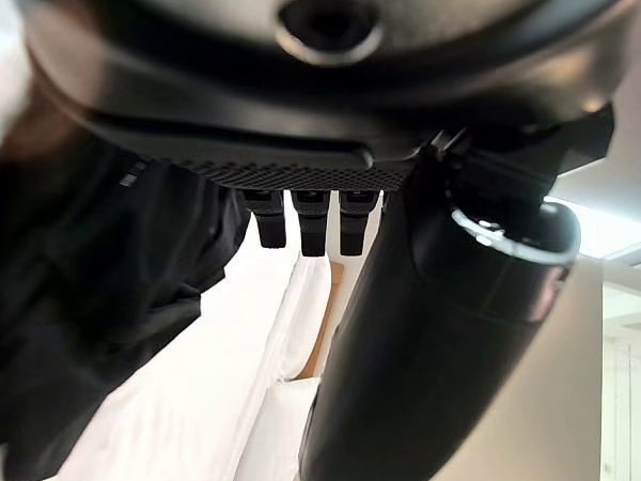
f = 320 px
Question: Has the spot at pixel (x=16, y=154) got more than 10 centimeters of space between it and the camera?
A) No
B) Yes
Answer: B

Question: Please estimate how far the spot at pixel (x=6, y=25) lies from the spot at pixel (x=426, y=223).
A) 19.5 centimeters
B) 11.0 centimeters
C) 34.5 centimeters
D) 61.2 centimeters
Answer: A

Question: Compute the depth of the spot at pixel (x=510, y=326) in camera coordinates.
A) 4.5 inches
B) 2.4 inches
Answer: B

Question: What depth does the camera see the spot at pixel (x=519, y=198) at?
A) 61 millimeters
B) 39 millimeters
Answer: A

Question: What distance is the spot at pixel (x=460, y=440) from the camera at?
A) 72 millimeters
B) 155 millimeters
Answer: A

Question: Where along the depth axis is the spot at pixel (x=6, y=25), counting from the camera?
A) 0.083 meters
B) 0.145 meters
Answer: B

